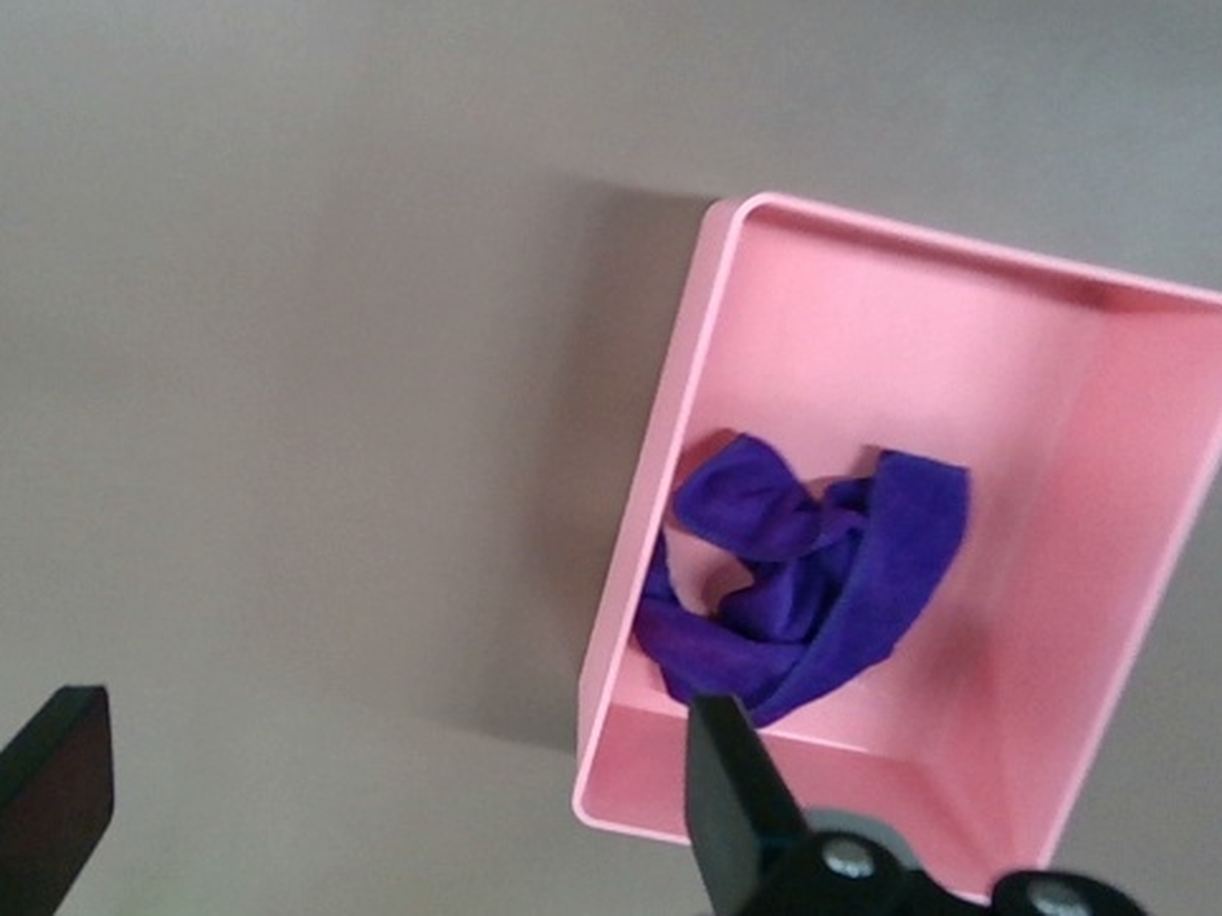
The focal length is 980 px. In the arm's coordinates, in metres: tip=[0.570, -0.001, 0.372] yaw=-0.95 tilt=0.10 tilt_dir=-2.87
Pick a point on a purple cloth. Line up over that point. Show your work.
Purple cloth: pixel (848, 568)
Going straight down, the gripper lands at: (472, 322)
Error right in the image ≈ 0.198 m
Error up in the image ≈ -0.126 m
Image right, in the arm's axes = (cos(yaw), sin(yaw)) = (cos(-0.95), sin(-0.95)) = (0.582, -0.813)
Image up, in the arm's axes = (-sin(yaw), cos(yaw)) = (0.813, 0.582)
Move = error right × image right + error up × image up = 0.198 × (0.582, -0.813) + (-0.126) × (0.813, 0.582) = (0.013, -0.234) m
New position = tip + move = (0.570, -0.001) + (0.013, -0.234) = (0.583, -0.235) m
Distance to move = √(0.013² + (-0.234)²) = 0.234 m
Lined up already (within 0.02 m)? 0.234 ≥ 0.02, so no
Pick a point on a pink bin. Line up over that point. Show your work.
Pink bin: pixel (841, 335)
Going straight down, the gripper lands at: (472, 322)
Error right in the image ≈ 0.198 m
Error up in the image ≈ -0.008 m
Image right, in the arm's axes = (cos(yaw), sin(yaw)) = (cos(-0.95), sin(-0.95)) = (0.582, -0.813)
Image up, in the arm's axes = (-sin(yaw), cos(yaw)) = (0.813, 0.582)
Move = error right × image right + error up × image up = 0.198 × (0.582, -0.813) + (-0.008) × (0.813, 0.582) = (0.109, -0.166) m
New position = tip + move = (0.570, -0.001) + (0.109, -0.166) = (0.679, -0.167) m
Distance to move = √(0.109² + (-0.166)²) = 0.199 m
Lined up already (within 0.02 m)? 0.199 ≥ 0.02, so no
